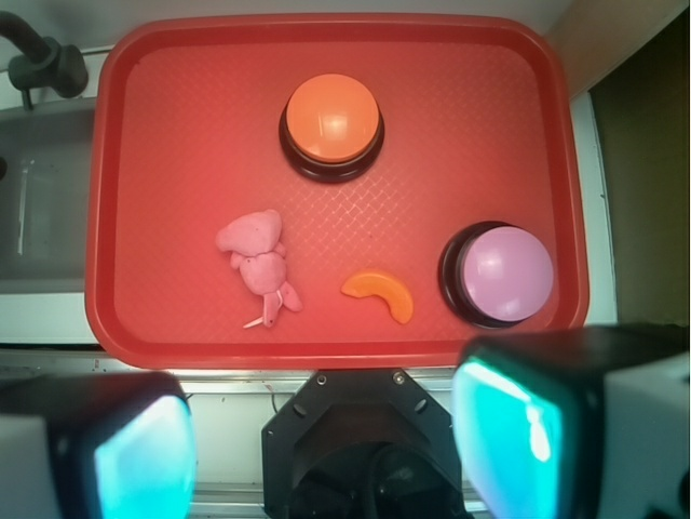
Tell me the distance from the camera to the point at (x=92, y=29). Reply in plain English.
The camera is separated from the point at (x=92, y=29) by 33.0 cm.
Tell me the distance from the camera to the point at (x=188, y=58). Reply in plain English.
The camera is separated from the point at (x=188, y=58) by 33.7 cm.
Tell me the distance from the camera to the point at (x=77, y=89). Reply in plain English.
The camera is separated from the point at (x=77, y=89) by 33.5 cm.
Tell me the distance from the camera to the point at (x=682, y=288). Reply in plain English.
The camera is separated from the point at (x=682, y=288) by 26.0 cm.
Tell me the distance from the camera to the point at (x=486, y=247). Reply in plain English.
The camera is separated from the point at (x=486, y=247) by 28.0 cm.
